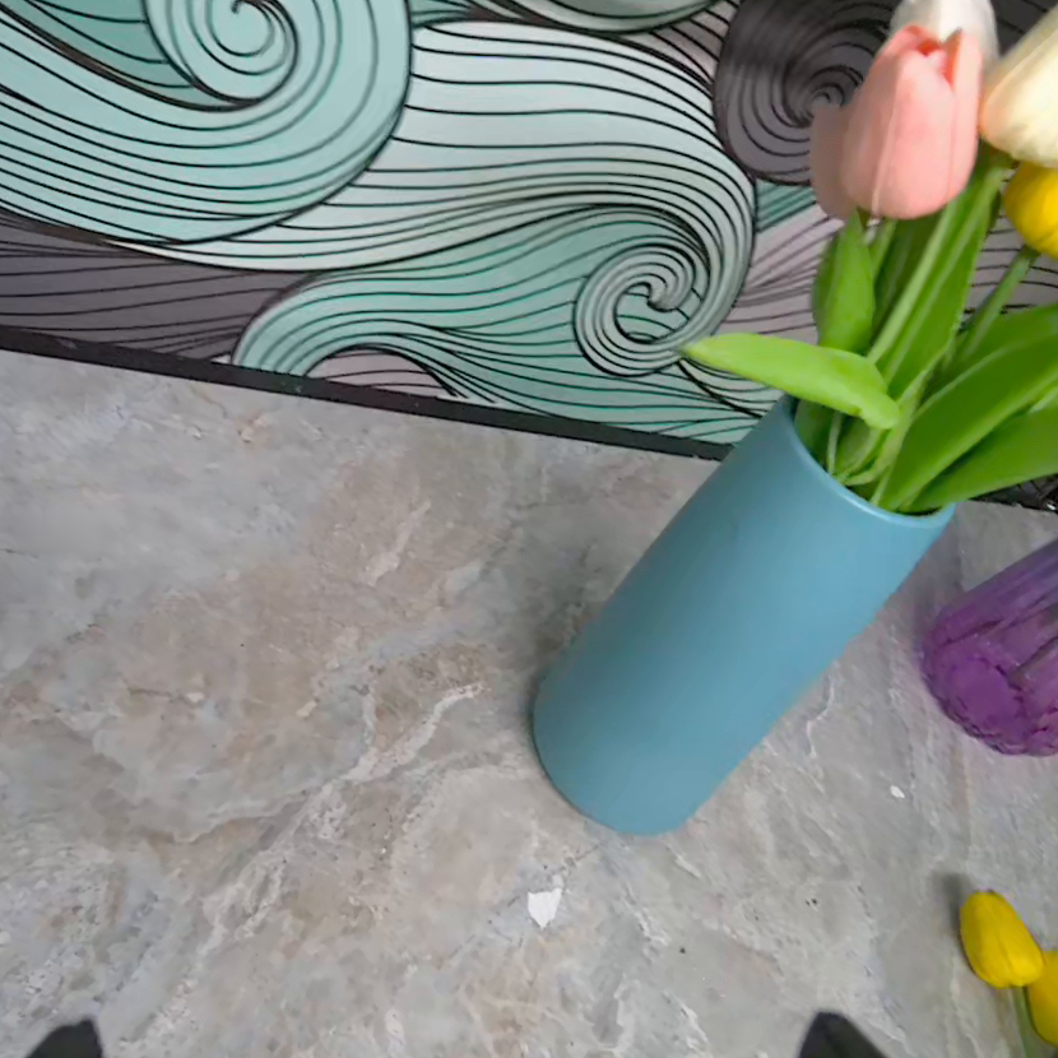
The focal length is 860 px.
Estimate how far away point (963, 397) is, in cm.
27.8
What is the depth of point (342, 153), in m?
0.498
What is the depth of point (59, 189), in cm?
49.0
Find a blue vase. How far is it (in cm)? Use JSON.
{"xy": [775, 566], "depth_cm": 31.1}
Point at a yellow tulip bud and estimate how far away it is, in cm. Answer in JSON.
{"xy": [996, 938], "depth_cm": 44.3}
